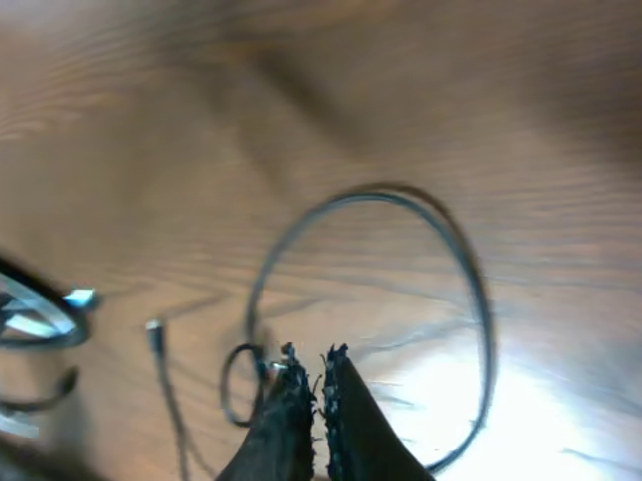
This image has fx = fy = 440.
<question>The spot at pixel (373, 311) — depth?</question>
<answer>26.1 cm from the camera.</answer>
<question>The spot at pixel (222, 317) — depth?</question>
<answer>32.8 cm from the camera.</answer>
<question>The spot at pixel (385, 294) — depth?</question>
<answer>25.7 cm from the camera.</answer>
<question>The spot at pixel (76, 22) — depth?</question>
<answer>44.7 cm from the camera.</answer>
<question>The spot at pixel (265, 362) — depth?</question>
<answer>30.5 cm from the camera.</answer>
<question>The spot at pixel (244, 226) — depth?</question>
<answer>31.7 cm from the camera.</answer>
